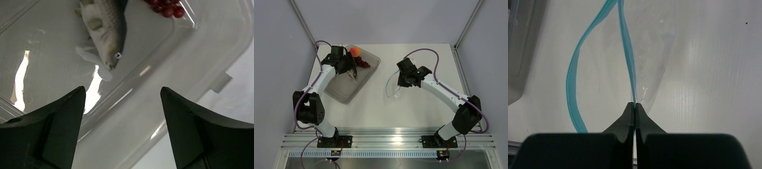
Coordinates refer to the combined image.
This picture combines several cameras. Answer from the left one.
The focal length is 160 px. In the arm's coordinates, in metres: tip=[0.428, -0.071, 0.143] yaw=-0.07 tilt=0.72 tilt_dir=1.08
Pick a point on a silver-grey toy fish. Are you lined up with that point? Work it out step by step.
Silver-grey toy fish: pixel (102, 18)
Going straight down, the gripper lands at: (98, 65)
Gap right in the image ≈ -0.001 m
Gap up in the image ≈ 0.070 m
Image right, in the arm's axes = (cos(yaw), sin(yaw)) = (cos(-0.07), sin(-0.07)) = (0.998, -0.070)
Image up, in the arm's axes = (-sin(yaw), cos(yaw)) = (0.070, 0.998)
Move = gap right × image right + gap up × image up = -0.001 × (0.998, -0.070) + 0.070 × (0.070, 0.998) = (0.004, 0.070) m
New position = tip + move = (0.428, -0.071) + (0.004, 0.070) = (0.432, -0.001) m
Distance to move = √(0.004² + 0.070²) = 0.070 m
Lined up (within 0.02 m)? 0.070 ≥ 0.02, so no
